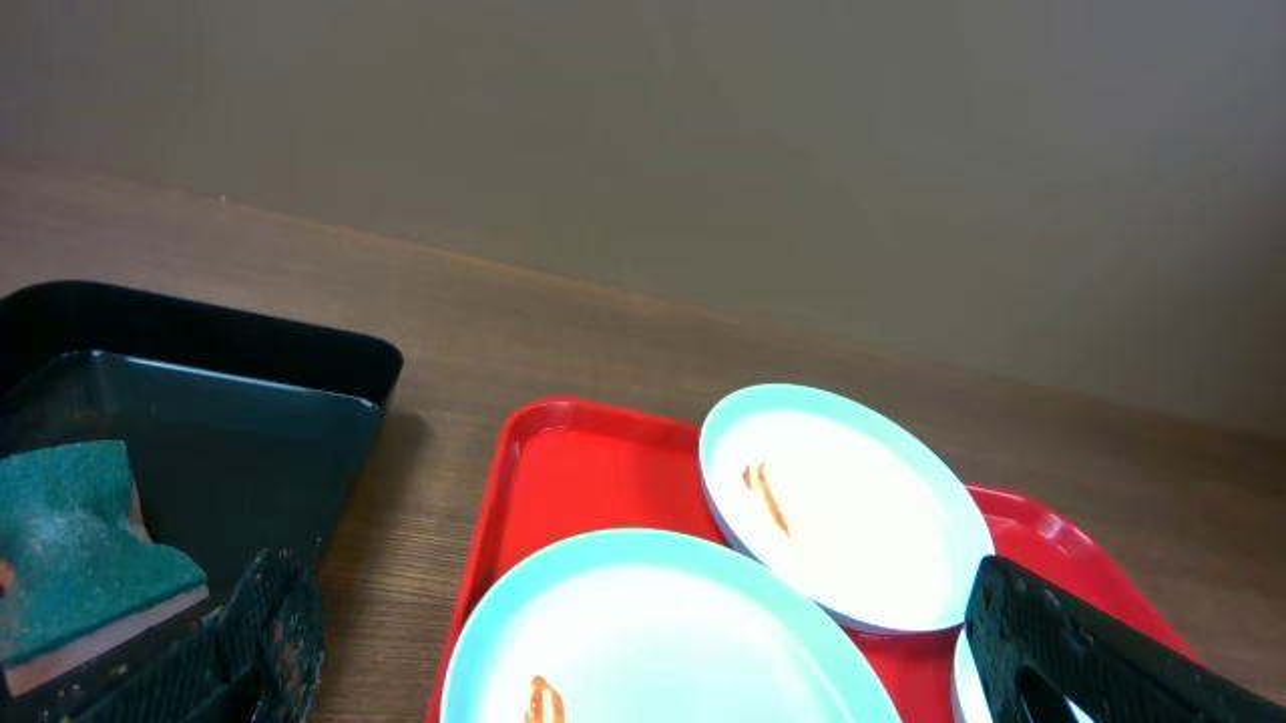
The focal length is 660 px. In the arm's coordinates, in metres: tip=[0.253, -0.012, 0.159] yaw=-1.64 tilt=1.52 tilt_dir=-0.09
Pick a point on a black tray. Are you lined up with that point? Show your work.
Black tray: pixel (238, 394)
Going straight down, the gripper lands: below the picture
Error right in the picture: about -0.182 m
Error up in the picture: about 0.233 m
Picture right, in the arm's axes = (cos(yaw), sin(yaw)) = (cos(-1.64), sin(-1.64)) = (-0.069, -0.998)
Picture up, in the arm's axes = (-sin(yaw), cos(yaw)) = (0.998, -0.069)
Move = error right * picture right + error up * picture up = -0.182 * (-0.069, -0.998) + 0.233 * (0.998, -0.069) = (0.245, 0.166) m
Target = tip + move = (0.253, -0.012) + (0.245, 0.166) = (0.498, 0.154) m
Distance to move = sqrt(0.245^2 + 0.166^2) = 0.296 m
Lined up (within 0.02 m)? 0.296 >= 0.02, so no
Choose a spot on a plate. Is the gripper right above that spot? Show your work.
Plate: pixel (650, 621)
Going straight down, the gripper lands: below the picture
Error right in the picture: about 0.052 m
Error up in the picture: about 0.136 m
Picture right, in the arm's axes = (cos(yaw), sin(yaw)) = (cos(-1.64), sin(-1.64)) = (-0.069, -0.998)
Picture up, in the arm's axes = (-sin(yaw), cos(yaw)) = (0.998, -0.069)
Move = error right * picture right + error up * picture up = 0.052 * (-0.069, -0.998) + 0.136 * (0.998, -0.069) = (0.132, -0.061) m
Target = tip + move = (0.253, -0.012) + (0.132, -0.061) = (0.385, -0.073) m
Distance to move = sqrt(0.132^2 + (-0.061)^2) = 0.145 m
Lined up (within 0.02 m)? 0.145 >= 0.02, so no
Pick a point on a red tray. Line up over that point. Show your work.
Red tray: pixel (595, 470)
Going straight down, the gripper lands: below the picture
Error right in the picture: about 0.020 m
Error up in the picture: about 0.237 m
Picture right, in the arm's axes = (cos(yaw), sin(yaw)) = (cos(-1.64), sin(-1.64)) = (-0.069, -0.998)
Picture up, in the arm's axes = (-sin(yaw), cos(yaw)) = (0.998, -0.069)
Move = error right * picture right + error up * picture up = 0.020 * (-0.069, -0.998) + 0.237 * (0.998, -0.069) = (0.235, -0.036) m
Target = tip + move = (0.253, -0.012) + (0.235, -0.036) = (0.488, -0.048) m
Distance to move = sqrt(0.235^2 + (-0.036)^2) = 0.238 m
Lined up to begin with (within 0.02 m)? 0.238 >= 0.02, so no
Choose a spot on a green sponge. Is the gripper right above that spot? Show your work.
Green sponge: pixel (95, 573)
Going straight down, the gripper lands: below the picture
Error right in the picture: about -0.150 m
Error up in the picture: about 0.088 m
Picture right, in the arm's axes = (cos(yaw), sin(yaw)) = (cos(-1.64), sin(-1.64)) = (-0.069, -0.998)
Picture up, in the arm's axes = (-sin(yaw), cos(yaw)) = (0.998, -0.069)
Move = error right * picture right + error up * picture up = -0.150 * (-0.069, -0.998) + 0.088 * (0.998, -0.069) = (0.098, 0.144) m
Target = tip + move = (0.253, -0.012) + (0.098, 0.144) = (0.351, 0.132) m
Distance to move = sqrt(0.098^2 + 0.144^2) = 0.174 m
Lined up (within 0.02 m)? 0.174 >= 0.02, so no
